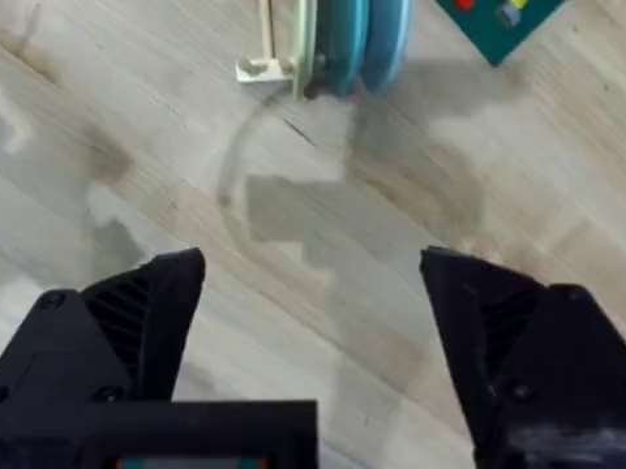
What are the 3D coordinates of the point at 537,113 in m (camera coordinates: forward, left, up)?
(0.384, -0.181, 0.097)

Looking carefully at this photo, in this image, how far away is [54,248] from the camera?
1.354ft

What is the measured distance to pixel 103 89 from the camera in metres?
0.377

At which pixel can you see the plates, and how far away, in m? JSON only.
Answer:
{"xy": [342, 47], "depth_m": 0.289}

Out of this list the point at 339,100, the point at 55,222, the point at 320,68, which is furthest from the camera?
the point at 55,222

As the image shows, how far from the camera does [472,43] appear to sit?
0.369 metres

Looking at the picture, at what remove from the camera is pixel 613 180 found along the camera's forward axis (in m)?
0.400

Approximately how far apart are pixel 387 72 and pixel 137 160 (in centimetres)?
22.3

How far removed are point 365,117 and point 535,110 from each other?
136 millimetres

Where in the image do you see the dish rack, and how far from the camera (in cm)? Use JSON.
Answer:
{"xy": [266, 52], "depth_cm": 36.1}

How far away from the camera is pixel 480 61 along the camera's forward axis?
0.373 metres

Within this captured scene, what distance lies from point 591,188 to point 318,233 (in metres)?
0.232

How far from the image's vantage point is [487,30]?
36.4cm

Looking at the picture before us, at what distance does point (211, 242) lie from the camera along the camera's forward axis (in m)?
0.412

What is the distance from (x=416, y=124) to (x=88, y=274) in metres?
0.310

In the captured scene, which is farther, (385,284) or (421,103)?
(385,284)

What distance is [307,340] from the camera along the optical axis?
43.8cm

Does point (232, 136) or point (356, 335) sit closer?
point (232, 136)

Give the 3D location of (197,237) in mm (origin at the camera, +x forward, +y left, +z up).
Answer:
(411, 100, -3)
